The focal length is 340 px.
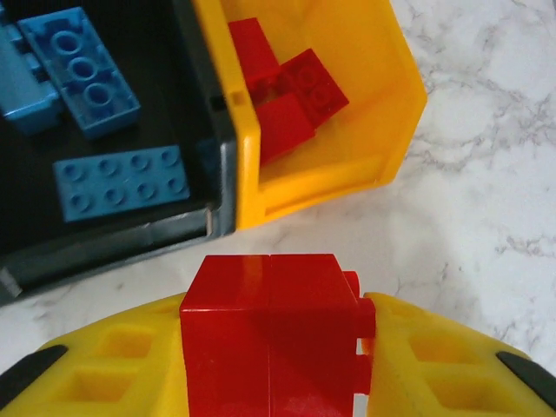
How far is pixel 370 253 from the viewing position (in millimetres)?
261

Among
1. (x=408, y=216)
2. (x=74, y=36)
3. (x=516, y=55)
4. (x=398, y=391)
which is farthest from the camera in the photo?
(x=516, y=55)

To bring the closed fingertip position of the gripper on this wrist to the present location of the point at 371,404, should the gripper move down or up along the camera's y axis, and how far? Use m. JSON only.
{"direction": "down", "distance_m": 0.017}

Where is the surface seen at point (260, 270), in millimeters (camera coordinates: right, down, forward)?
(-5, 17, 93)

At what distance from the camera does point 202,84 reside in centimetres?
14.9

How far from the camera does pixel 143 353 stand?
0.067 m

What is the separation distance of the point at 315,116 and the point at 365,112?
0.111 feet

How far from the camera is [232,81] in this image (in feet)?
0.502

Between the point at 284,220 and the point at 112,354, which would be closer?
the point at 112,354

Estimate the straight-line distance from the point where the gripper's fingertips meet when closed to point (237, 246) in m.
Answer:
0.131

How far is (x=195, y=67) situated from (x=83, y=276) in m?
0.112

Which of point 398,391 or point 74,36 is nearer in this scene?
point 398,391

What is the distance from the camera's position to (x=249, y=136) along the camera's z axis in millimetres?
153

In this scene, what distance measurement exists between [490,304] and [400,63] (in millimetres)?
230

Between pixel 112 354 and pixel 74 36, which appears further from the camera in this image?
pixel 74 36

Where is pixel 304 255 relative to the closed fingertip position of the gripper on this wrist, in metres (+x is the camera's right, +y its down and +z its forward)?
(0.007, -0.015, 0.006)

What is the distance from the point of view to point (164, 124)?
8.34 inches

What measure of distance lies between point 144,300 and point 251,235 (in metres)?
0.076

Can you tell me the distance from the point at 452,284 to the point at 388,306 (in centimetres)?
24.1

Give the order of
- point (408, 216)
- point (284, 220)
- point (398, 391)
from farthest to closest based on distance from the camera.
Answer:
point (408, 216), point (284, 220), point (398, 391)

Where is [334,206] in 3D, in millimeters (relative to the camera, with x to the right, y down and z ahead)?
(44, -1, 256)

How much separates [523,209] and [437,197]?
115 mm

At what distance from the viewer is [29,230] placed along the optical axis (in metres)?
0.177

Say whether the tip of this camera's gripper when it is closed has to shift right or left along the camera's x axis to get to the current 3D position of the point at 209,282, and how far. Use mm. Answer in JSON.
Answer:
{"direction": "left", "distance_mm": 18}

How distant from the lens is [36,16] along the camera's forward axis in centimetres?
18.9

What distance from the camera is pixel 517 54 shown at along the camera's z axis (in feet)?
1.237

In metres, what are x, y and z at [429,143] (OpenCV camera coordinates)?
(0.137, -0.057, 0.303)
